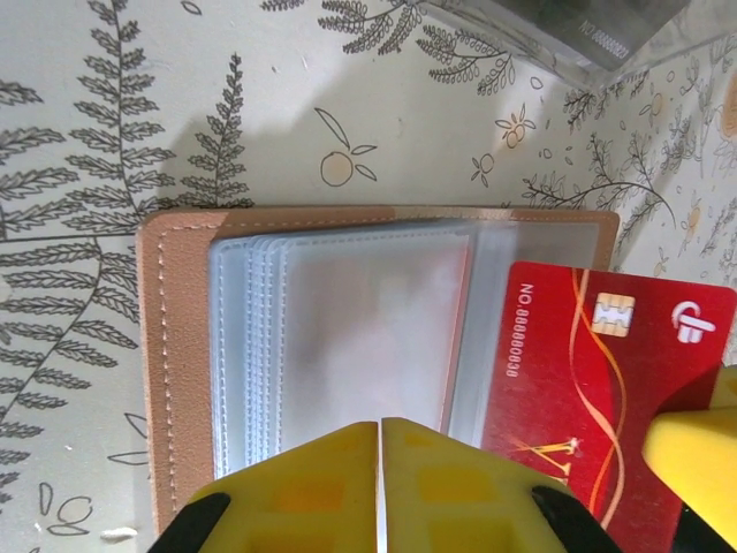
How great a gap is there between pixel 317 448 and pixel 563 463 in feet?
0.264

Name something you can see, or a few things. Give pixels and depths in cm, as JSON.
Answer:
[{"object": "card holder", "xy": [174, 347], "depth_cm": 8.4}, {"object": "red card", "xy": [599, 381], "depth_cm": 11.5}]

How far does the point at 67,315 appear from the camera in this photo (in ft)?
0.255

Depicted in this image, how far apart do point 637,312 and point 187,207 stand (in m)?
0.105

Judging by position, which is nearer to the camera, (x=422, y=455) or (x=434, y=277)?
(x=422, y=455)

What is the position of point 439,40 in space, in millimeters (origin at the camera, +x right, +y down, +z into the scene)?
(17, -58, 110)

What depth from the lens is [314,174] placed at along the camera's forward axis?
0.100 metres

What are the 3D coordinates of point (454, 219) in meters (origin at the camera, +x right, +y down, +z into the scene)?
(0.022, -0.016, 0.122)

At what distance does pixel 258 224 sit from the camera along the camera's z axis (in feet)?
0.291

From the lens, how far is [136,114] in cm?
7.6

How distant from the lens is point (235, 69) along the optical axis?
8.4cm

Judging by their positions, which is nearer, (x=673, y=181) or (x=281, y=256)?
(x=281, y=256)

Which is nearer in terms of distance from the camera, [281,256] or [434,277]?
[281,256]

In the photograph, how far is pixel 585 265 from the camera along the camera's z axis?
0.158m

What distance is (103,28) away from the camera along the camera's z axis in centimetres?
7.0

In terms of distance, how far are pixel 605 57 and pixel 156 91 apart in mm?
127

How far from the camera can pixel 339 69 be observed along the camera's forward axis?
0.096 metres

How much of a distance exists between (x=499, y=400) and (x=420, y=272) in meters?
0.047
